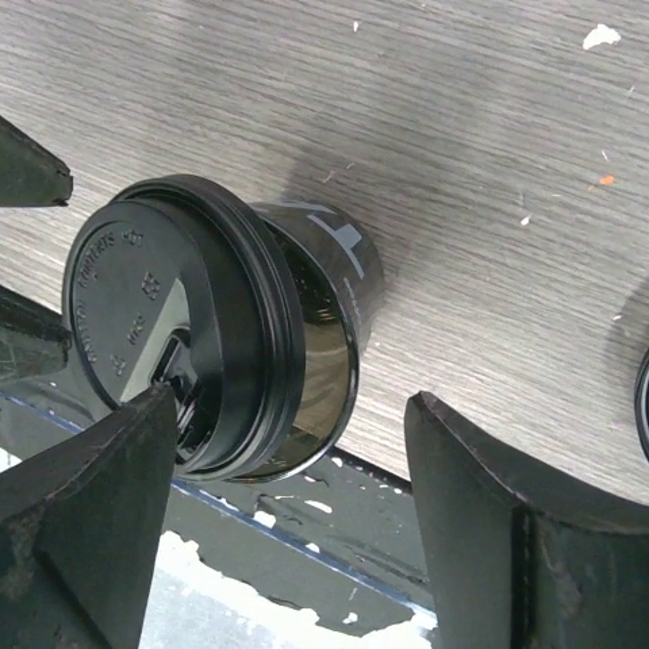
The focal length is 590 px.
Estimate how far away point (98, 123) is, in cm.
26.5
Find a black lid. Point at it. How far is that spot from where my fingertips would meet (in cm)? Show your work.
Where the fingertips would meet: pixel (289, 403), depth ~ 14.9 cm
Black lid: pixel (183, 307), depth ~ 15.0 cm
Forward = object depth - fingertip depth = 15.0 - 14.9 = 0.1 cm
Right of the fingertips ~ -2.7 cm
Down from the fingertips ~ -2.4 cm
Total distance = sqrt(forward**2 + right**2 + down**2) = sqrt(0.1**2 + (-2.7)**2 + (-2.4)**2) = 3.6 cm
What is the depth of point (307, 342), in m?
0.149
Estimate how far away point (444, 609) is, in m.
0.109
